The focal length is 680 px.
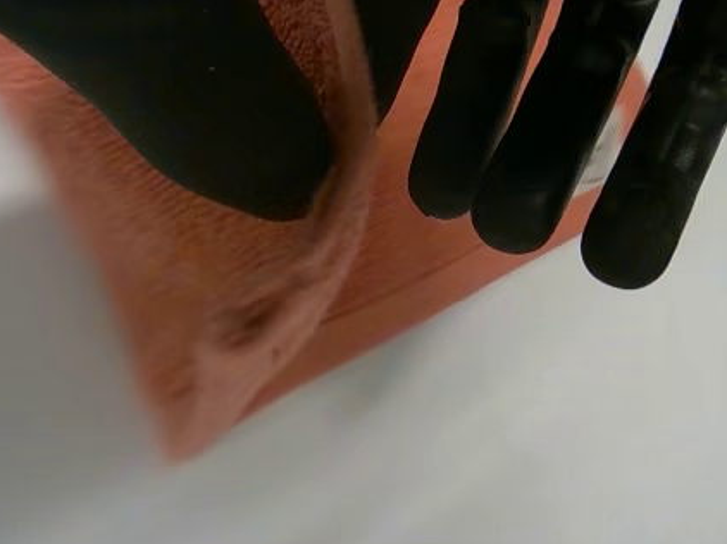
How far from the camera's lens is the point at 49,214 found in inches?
7.13

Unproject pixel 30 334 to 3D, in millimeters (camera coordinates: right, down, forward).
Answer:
(-82, 16, 174)

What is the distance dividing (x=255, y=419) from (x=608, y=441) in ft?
0.48

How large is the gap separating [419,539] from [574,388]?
0.295ft

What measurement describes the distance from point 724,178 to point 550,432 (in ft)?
0.68

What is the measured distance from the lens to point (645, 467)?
272 mm

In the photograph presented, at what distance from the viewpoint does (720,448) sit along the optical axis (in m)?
0.30

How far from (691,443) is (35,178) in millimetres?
273

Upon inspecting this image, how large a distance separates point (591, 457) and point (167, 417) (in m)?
0.16

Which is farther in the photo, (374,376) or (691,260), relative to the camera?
(691,260)

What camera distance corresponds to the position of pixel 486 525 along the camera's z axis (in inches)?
9.01

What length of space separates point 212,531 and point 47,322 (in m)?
0.07

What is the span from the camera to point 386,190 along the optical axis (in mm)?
242

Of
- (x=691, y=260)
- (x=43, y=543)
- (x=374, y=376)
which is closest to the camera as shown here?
(x=43, y=543)

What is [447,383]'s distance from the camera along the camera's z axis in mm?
234

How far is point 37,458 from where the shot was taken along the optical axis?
171 millimetres

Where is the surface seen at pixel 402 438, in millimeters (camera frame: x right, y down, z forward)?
(13, 54, 221)

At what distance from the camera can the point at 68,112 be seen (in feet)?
0.60

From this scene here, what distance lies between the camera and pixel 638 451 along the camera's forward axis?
0.27 m

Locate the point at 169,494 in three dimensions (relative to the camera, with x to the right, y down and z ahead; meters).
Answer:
(-0.051, 0.059, 0.183)

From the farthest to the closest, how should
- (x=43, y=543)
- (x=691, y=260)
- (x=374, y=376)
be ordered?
1. (x=691, y=260)
2. (x=374, y=376)
3. (x=43, y=543)

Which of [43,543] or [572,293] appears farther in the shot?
[572,293]

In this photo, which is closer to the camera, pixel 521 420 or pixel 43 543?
pixel 43 543
